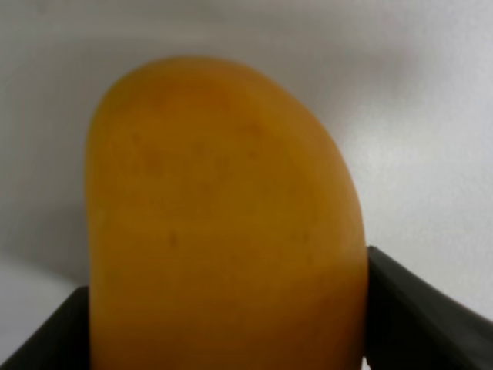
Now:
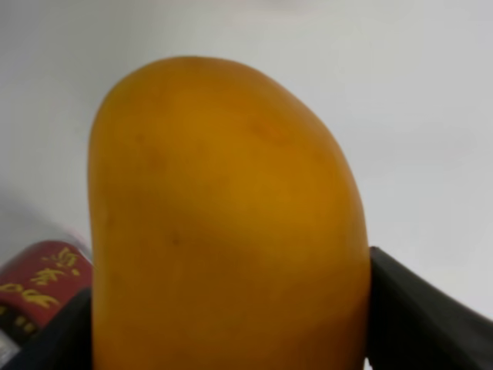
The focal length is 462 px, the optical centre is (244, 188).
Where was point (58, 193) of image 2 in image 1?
out of view
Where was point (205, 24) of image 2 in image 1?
out of view
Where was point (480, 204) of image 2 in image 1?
out of view
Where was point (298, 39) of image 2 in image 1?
out of view
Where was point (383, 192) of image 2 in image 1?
out of view
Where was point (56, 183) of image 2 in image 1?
out of view
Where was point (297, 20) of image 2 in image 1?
out of view
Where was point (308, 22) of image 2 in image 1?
out of view
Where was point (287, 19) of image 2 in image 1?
out of view
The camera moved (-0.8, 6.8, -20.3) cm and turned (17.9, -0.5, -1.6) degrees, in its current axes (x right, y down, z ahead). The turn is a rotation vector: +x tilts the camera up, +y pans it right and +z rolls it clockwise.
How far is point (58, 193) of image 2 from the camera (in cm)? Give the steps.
In image 1: out of view, so can't triangulate
Estimated depth ≈ 29.6 cm
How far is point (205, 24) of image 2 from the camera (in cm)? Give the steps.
In image 1: out of view, so can't triangulate
Estimated depth ≈ 27.7 cm
